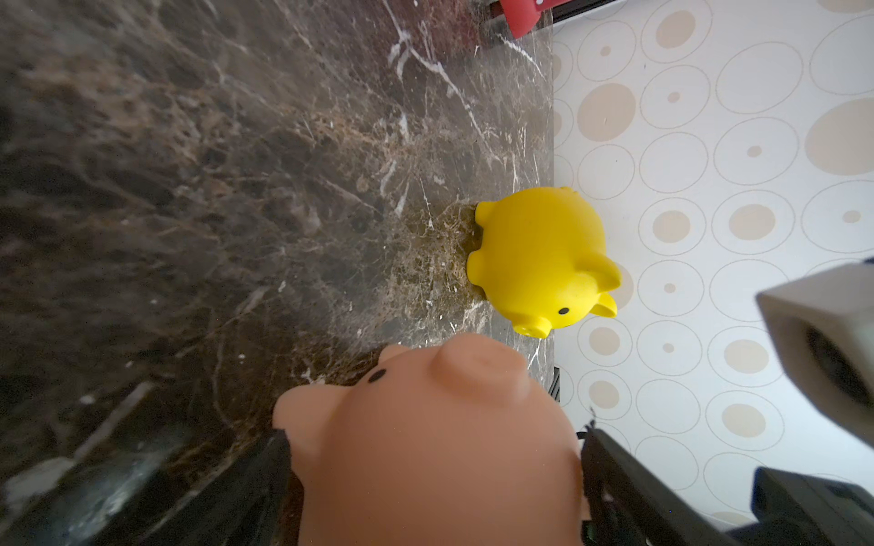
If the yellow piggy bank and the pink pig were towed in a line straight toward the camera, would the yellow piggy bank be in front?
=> No.
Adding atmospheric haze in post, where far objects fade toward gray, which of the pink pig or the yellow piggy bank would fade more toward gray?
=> The yellow piggy bank.
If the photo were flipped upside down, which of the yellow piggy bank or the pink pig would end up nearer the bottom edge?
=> The yellow piggy bank.
